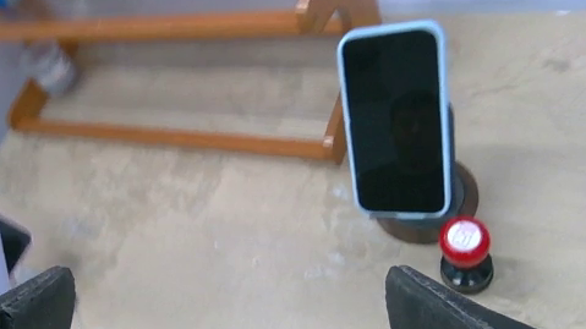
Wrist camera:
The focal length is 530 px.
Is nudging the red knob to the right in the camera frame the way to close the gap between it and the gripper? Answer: No.
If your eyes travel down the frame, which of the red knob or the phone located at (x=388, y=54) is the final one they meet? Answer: The red knob.
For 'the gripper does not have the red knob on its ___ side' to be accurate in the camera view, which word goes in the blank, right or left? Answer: Left.
